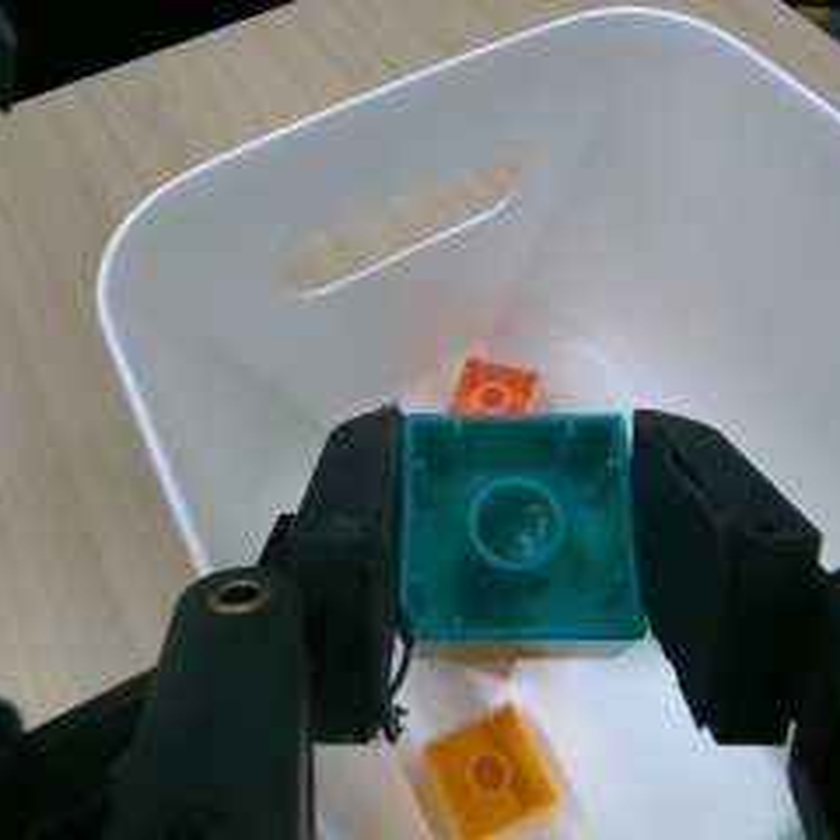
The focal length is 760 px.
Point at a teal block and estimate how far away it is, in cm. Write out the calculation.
Pixel: (516, 533)
Edges: (521, 414), (521, 642)
Span in the image = 642 − 414 = 228 px
True span ≈ 2.8 cm
Distance = focal length × true span ÷ span in the image = 760 × 2.8 ÷ 228 = 9.3 cm
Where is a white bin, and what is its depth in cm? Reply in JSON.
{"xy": [831, 316], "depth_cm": 22.0}
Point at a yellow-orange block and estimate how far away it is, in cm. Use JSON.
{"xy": [491, 754], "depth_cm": 23.4}
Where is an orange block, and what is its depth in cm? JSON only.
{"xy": [495, 383], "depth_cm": 30.0}
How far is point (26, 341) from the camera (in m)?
0.342
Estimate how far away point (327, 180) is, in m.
0.206
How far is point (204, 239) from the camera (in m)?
0.196
